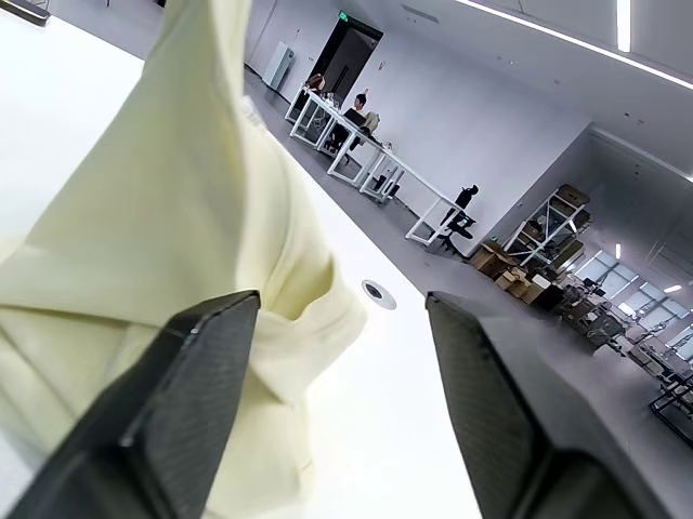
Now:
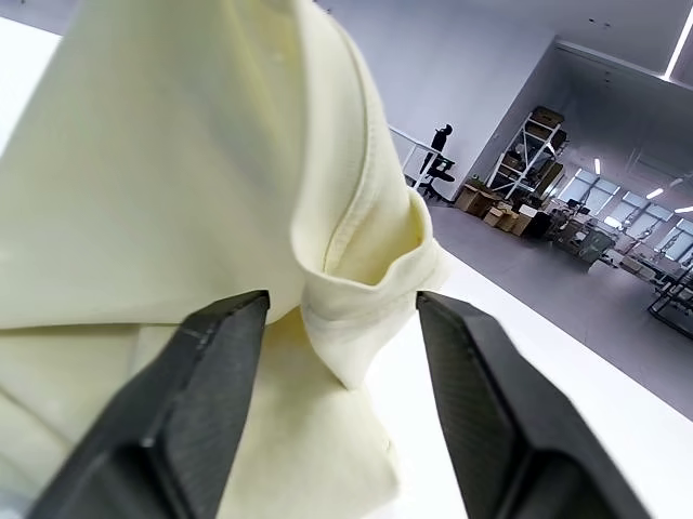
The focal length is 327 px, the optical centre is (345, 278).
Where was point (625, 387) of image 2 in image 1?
hidden
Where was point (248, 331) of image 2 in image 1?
on the gripper
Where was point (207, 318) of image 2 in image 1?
on the gripper
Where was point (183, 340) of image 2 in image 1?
on the gripper
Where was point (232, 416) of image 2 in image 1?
on the gripper
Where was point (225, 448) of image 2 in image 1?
on the gripper
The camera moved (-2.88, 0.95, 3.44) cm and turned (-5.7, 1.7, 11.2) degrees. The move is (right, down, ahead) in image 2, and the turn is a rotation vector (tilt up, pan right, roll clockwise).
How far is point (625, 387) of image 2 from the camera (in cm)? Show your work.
In image 1: hidden, so can't triangulate
Depth ≈ 37.0 cm
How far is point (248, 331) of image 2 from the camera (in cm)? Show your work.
In image 1: it moves with the camera, so can't triangulate
Depth ≈ 8.2 cm
